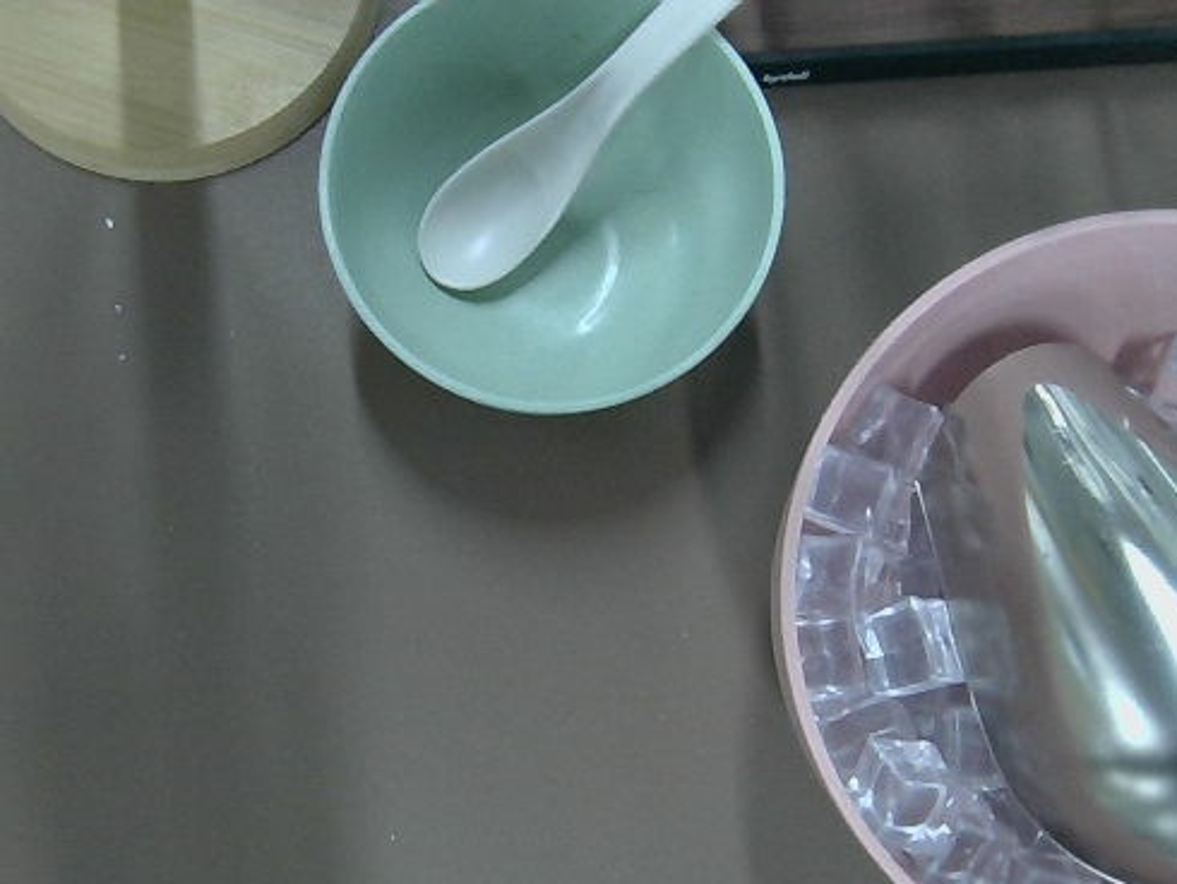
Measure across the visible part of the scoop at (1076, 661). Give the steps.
True size ~ 13.9 cm
Endpoints: (1076, 349), (1076, 858)
Size in the image = 858 - 349 = 509 px
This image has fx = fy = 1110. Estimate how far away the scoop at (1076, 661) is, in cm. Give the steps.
Distance = focal length * true size / size in the image = 1110 * 13.9 / 509 = 30.3 cm
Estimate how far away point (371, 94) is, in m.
0.334
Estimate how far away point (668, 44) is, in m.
0.326
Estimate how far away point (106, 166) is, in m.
0.380
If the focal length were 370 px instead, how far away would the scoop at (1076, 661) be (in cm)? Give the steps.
Distance = focal length * true size / size in the image = 370 * 13.9 / 509 = 10.1 cm
